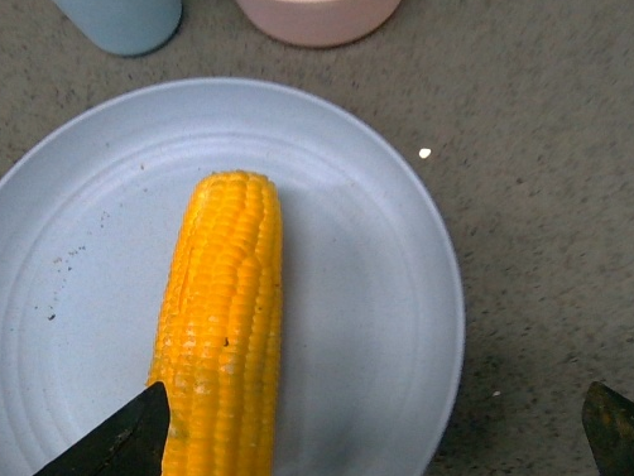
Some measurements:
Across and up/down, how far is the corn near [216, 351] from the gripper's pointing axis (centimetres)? The sideways and vertical offset from the gripper's axis to the corn near [216, 351] is 4.6 centimetres left and 4.0 centimetres down.
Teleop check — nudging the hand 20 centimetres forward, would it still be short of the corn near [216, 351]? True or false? False
